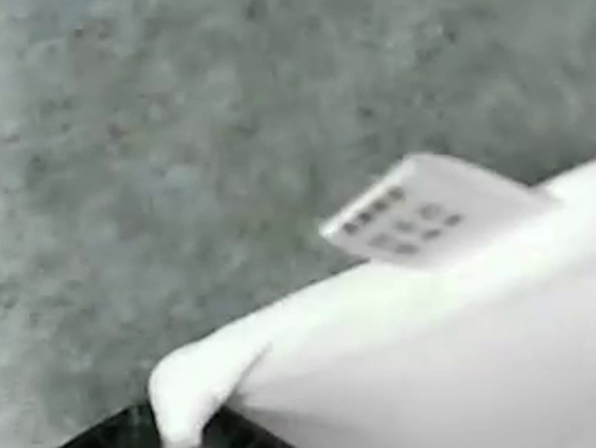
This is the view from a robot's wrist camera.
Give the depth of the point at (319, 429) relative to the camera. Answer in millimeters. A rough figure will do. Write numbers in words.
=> one hundred thirty-five millimetres
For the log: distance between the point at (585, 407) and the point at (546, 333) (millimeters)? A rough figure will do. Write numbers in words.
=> thirteen millimetres
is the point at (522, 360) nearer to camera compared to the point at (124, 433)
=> nope
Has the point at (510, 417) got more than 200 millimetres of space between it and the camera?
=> nope
